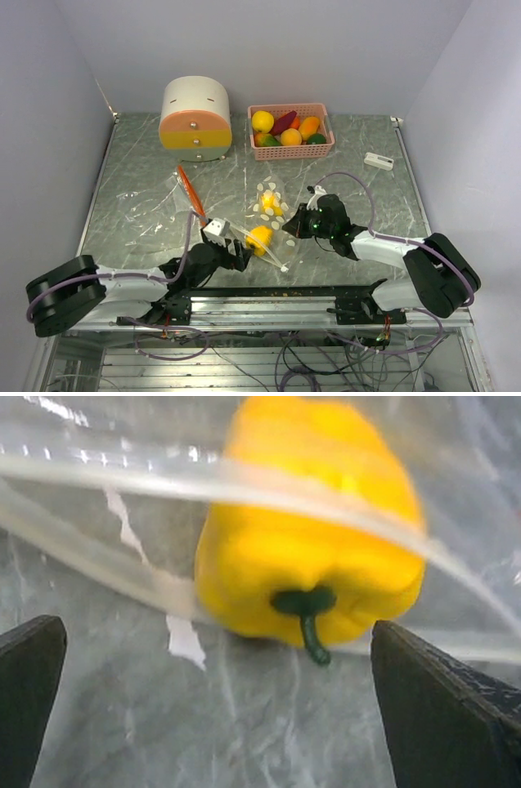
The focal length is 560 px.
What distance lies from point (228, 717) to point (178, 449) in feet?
0.35

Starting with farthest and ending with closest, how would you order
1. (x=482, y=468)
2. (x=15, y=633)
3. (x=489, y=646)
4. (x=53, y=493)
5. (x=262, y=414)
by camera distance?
(x=482, y=468) → (x=489, y=646) → (x=53, y=493) → (x=262, y=414) → (x=15, y=633)

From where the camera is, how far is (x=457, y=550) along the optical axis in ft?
0.86

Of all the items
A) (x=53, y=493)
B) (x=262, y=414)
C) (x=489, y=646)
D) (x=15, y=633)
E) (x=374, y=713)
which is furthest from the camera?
(x=489, y=646)

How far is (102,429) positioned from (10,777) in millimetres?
137

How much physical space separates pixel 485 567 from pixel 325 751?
0.12 meters

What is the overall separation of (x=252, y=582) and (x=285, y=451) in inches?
1.50

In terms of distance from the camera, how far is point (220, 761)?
0.19 meters

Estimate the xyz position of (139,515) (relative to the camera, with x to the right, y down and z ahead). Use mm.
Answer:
(-45, -28, 204)

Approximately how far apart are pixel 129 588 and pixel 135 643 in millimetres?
20

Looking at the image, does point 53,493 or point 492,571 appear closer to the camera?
point 53,493

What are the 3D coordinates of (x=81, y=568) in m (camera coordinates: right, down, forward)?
(-0.062, -0.008, 0.190)

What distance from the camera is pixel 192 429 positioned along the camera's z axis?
22.4 cm

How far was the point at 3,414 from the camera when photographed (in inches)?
7.62

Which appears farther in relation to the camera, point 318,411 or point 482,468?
point 482,468

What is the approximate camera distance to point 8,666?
114mm

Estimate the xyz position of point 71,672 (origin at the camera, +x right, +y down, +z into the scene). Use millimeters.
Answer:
(-61, 26, 179)

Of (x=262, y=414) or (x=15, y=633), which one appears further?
(x=262, y=414)

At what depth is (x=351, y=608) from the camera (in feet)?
0.56

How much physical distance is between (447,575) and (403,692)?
147mm

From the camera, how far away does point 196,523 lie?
0.21 meters

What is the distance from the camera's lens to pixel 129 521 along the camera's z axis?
0.20m

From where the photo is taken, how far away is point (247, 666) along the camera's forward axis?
8.06 inches
